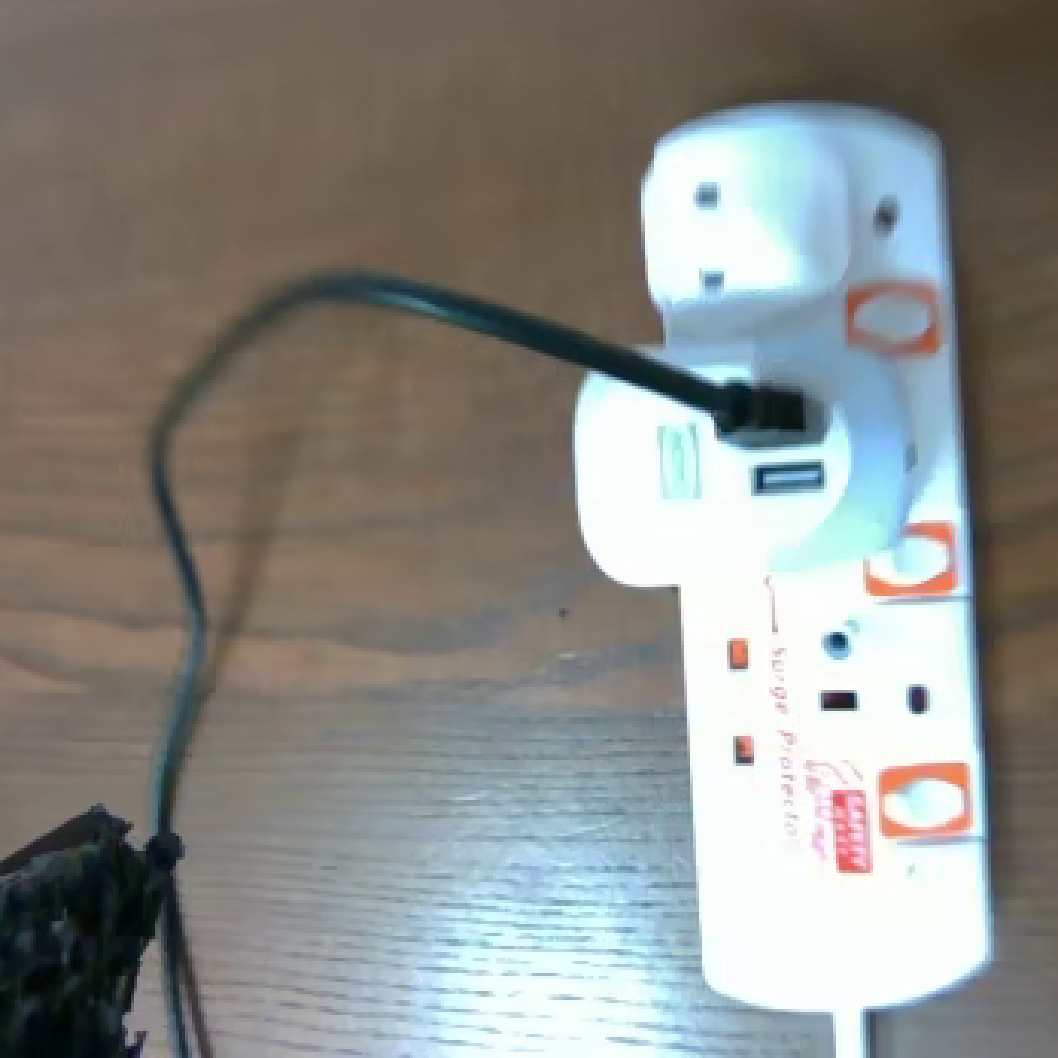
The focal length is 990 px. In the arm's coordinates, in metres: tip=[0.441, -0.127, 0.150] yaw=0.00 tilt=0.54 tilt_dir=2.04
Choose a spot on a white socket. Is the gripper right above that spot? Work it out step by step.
White socket: at (831, 664)
Where the gripper would land: (754, 683)
Error right in the image ~ 0.017 m
Error up in the image ~ 0.005 m
Image right, in the arm's axes = (cos(yaw), sin(yaw)) = (cos(0.00), sin(0.00)) = (1.000, 0.000)
Image up, in the arm's axes = (-sin(yaw), cos(yaw)) = (0.000, 1.000)
Move = error right * image right + error up * image up = 0.017 * (1.000, 0.000) + 0.005 * (0.000, 1.000) = (0.017, 0.005) m
New position = tip + move = (0.441, -0.127) + (0.017, 0.005) = (0.458, -0.122) m
Distance to move = sqrt(0.017**2 + 0.005**2) = 0.018 m
Lined up (within 0.02 m)? 0.018 < 0.02, so yes
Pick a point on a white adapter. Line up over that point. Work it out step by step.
White adapter: at (743, 463)
Where the gripper would land: (754, 683)
Error right in the image ~ 0.001 m
Error up in the image ~ 0.048 m
Image right, in the arm's axes = (cos(yaw), sin(yaw)) = (cos(0.00), sin(0.00)) = (1.000, 0.000)
Image up, in the arm's axes = (-sin(yaw), cos(yaw)) = (0.000, 1.000)
Move = error right * image right + error up * image up = 0.001 * (1.000, 0.000) + 0.048 * (0.000, 1.000) = (0.001, 0.048) m
New position = tip + move = (0.441, -0.127) + (0.001, 0.048) = (0.442, -0.079) m
Distance to move = sqrt(0.001**2 + 0.048**2) = 0.048 m
Lined up already (within 0.02 m)? 0.048 >= 0.02, so no
